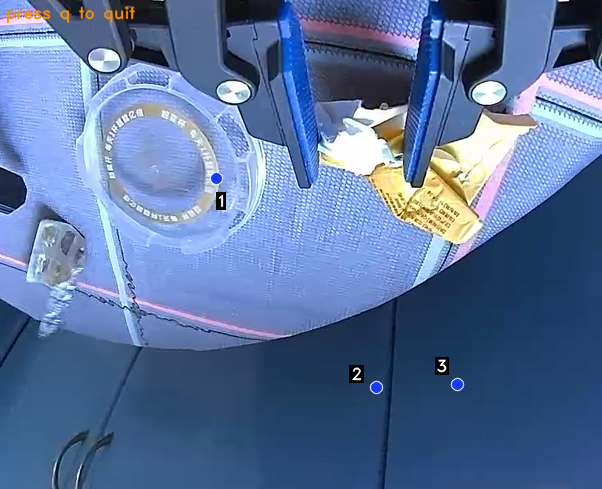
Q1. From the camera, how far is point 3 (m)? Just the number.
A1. 0.273

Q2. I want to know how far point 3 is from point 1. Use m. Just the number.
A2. 0.216

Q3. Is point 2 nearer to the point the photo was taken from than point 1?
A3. no

